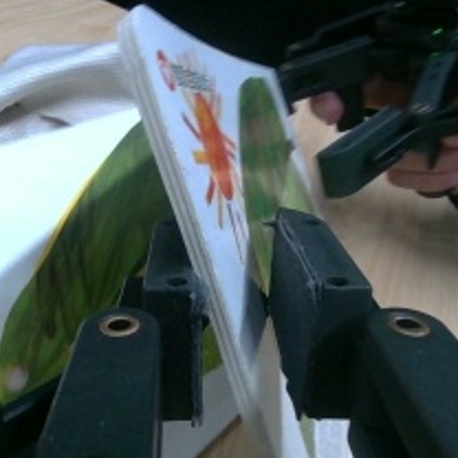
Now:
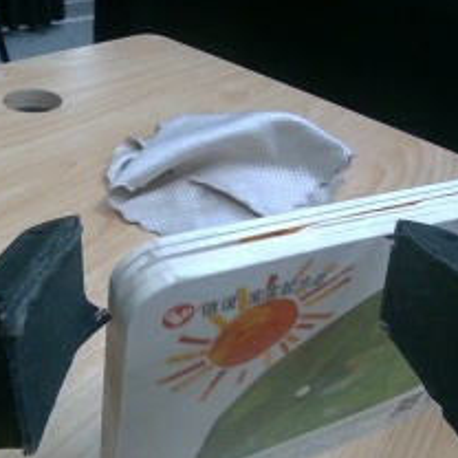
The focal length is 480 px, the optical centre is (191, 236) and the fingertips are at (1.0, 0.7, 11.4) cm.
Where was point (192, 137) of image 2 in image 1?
[39, 68]
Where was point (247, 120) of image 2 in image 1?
[98, 49]
